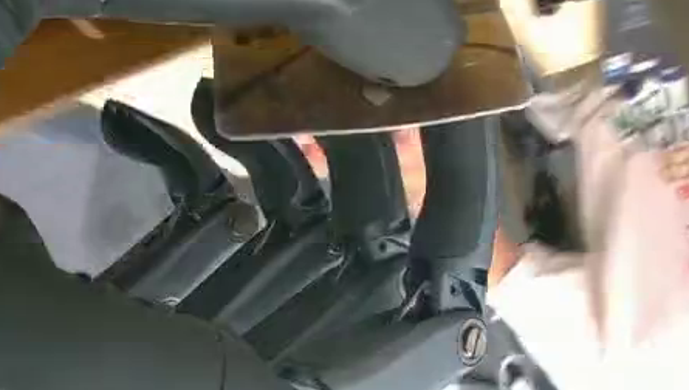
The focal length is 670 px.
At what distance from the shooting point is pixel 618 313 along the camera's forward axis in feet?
2.520

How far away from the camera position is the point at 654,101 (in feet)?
2.525

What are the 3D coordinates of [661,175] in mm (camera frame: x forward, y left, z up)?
(788, -395, 24)

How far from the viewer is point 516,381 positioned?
74.14 inches

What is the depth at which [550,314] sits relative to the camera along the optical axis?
0.798 meters

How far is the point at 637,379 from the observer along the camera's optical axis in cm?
75.3

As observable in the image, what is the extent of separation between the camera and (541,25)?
479 mm

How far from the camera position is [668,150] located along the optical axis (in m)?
0.787

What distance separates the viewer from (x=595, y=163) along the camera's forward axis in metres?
0.831

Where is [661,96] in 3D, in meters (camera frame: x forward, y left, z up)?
(0.764, -0.383, 0.119)

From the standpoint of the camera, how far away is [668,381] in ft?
2.419
